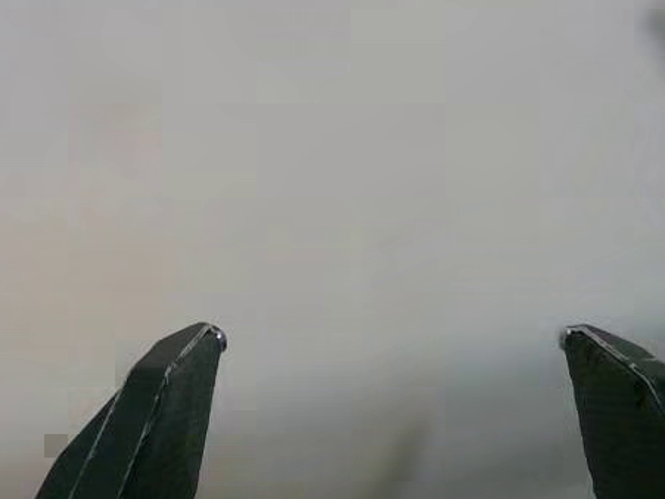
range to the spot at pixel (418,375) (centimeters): 19
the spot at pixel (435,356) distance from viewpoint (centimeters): 19
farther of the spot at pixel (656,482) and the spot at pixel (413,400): spot at pixel (413,400)
